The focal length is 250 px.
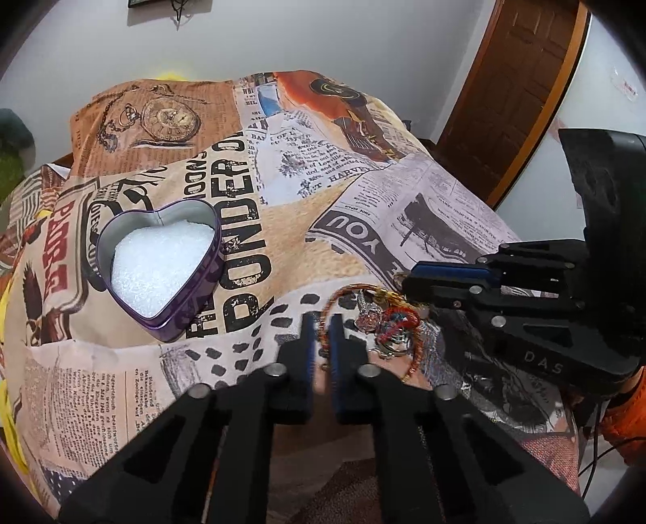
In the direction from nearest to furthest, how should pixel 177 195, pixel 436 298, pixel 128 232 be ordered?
1. pixel 436 298
2. pixel 128 232
3. pixel 177 195

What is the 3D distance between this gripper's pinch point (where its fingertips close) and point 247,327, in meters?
0.052

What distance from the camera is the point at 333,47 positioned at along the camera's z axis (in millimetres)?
1025

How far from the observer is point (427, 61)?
1258 mm

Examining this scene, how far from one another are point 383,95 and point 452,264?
177.0cm

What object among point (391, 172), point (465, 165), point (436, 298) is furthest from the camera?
point (465, 165)

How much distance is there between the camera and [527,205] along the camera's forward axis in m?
0.868

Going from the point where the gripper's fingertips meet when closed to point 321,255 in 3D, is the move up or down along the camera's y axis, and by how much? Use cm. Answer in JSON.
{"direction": "up", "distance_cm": 3.8}

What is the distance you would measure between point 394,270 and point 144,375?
18.4 cm

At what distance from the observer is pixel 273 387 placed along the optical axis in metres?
0.073

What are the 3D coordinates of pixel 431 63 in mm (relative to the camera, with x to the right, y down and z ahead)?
(804, -1470, 1279)

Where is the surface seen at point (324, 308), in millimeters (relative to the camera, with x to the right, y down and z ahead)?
(1, 26, 133)

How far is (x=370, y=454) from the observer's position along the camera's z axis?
0.082 metres

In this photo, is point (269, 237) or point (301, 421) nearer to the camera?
point (301, 421)

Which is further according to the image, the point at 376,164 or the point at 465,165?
the point at 465,165

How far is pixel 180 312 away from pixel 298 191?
0.157 m

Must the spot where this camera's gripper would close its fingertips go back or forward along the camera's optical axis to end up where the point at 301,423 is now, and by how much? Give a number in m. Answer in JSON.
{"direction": "back", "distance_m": 0.063}

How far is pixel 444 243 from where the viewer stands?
0.213m

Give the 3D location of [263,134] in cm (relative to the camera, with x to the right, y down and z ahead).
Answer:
(-8.4, -17.4, 30.5)

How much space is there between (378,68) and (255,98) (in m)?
1.217

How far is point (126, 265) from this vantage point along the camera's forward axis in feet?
0.441

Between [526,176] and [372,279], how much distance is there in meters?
1.234

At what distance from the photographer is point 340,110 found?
50.0 cm

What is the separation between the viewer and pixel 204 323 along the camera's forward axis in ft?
0.490

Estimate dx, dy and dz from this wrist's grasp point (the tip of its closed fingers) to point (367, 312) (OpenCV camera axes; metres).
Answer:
(0.025, -0.005, 0.007)

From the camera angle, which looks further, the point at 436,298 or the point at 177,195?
the point at 177,195

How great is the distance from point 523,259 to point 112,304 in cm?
28.8
